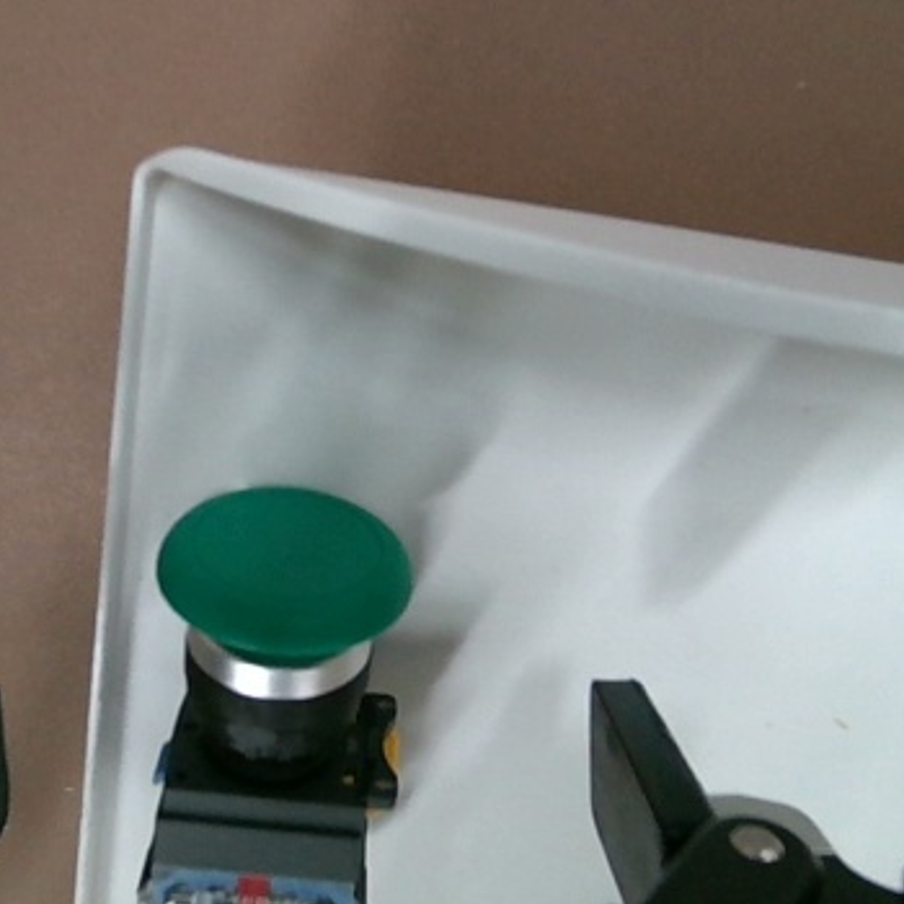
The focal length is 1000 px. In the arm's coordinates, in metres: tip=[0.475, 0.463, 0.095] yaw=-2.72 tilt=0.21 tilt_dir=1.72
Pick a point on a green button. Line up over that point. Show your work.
Green button: at (290, 577)
Spot straight below the gripper: (296, 701)
Gap right in the image: about 0.000 m
Gap up in the image: about 0.025 m
Image right, in the arm's axes = (cos(yaw), sin(yaw)) = (cos(-2.72), sin(-2.72)) = (-0.912, -0.409)
Image up, in the arm's axes = (-sin(yaw), cos(yaw)) = (0.409, -0.912)
Move = gap right * image right + gap up * image up = 0.000 * (-0.912, -0.409) + 0.025 * (0.409, -0.912) = (0.010, -0.023) m
New position = tip + move = (0.475, 0.463) + (0.010, -0.023) = (0.485, 0.440) m
Length of the move = sqrt(0.010^2 + (-0.023)^2) = 0.025 m
Lined up already (within 0.02 m)? 0.025 >= 0.02, so no
